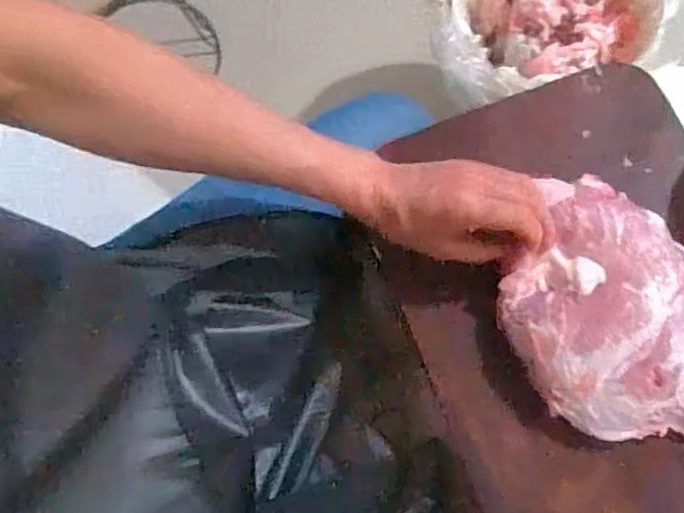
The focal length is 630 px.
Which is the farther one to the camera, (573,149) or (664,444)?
(573,149)

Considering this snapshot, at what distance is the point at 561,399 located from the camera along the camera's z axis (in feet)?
1.585

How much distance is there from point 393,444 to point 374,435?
0.062 ft

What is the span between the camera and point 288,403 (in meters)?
0.530

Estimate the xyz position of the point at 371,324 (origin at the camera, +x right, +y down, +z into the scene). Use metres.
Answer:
(0.030, 0.062, 0.578)

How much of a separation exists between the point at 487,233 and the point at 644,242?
0.133 metres

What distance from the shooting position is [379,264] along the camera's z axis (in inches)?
22.98

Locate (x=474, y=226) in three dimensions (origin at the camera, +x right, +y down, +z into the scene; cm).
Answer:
(10.7, -2.3, 49.1)

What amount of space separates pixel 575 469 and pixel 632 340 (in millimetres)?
125

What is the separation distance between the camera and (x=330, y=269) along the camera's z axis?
0.586 metres

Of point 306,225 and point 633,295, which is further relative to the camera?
point 306,225

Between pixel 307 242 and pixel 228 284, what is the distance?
0.079m

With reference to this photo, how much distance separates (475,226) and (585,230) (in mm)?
102

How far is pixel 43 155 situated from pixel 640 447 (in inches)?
29.77

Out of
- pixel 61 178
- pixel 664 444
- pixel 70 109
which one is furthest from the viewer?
pixel 61 178

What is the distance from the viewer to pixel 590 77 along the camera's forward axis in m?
0.598

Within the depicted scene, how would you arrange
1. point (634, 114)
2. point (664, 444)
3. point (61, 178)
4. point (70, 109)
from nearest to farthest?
1. point (70, 109)
2. point (664, 444)
3. point (634, 114)
4. point (61, 178)

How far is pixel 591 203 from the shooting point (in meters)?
0.513

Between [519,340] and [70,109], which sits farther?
[519,340]

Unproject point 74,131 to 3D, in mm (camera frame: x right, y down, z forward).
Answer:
(-163, -78, 460)

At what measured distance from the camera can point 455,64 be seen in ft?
2.531

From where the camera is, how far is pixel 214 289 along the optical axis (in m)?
0.543

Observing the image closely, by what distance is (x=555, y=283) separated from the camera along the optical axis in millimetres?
507
